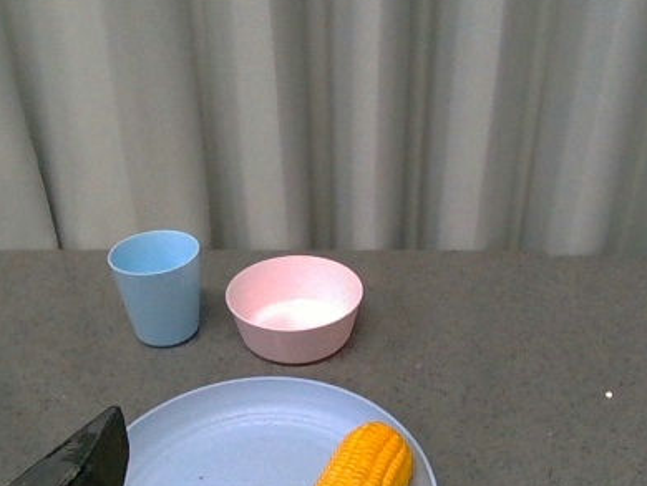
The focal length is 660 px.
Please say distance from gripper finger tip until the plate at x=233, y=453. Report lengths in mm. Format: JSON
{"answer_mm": 388}
